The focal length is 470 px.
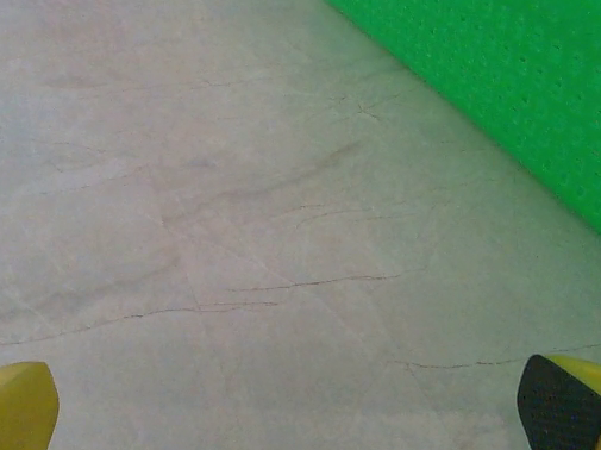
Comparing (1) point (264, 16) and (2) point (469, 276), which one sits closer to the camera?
(2) point (469, 276)

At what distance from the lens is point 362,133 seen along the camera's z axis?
0.22 m

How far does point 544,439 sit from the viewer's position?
0.09m

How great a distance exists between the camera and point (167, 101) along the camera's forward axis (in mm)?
248

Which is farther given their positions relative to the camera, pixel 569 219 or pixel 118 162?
pixel 118 162

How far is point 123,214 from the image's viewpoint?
0.20 m

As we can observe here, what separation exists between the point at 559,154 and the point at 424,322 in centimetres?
7.5

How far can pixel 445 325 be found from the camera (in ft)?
0.53

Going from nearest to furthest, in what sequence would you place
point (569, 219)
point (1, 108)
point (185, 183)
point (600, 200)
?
point (600, 200) < point (569, 219) < point (185, 183) < point (1, 108)

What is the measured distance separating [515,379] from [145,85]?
228 mm

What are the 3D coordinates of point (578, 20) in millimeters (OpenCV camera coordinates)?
(71, -52, 120)

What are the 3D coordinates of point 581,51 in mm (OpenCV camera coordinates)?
(75, -46, 126)

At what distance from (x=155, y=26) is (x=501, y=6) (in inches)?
8.92

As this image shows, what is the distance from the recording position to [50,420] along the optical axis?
0.300 feet

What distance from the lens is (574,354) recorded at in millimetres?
153

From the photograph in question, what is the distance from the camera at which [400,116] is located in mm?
223

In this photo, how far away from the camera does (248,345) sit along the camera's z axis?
16.4 cm

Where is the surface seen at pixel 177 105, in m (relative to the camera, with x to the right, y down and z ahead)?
(-0.065, -0.064, 0.245)

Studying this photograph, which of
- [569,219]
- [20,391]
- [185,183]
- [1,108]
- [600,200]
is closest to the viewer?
[20,391]

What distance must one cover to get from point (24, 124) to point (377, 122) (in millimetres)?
192

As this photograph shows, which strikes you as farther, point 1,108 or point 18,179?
point 1,108

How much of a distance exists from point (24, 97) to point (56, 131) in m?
0.05

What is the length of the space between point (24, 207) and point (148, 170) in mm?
60
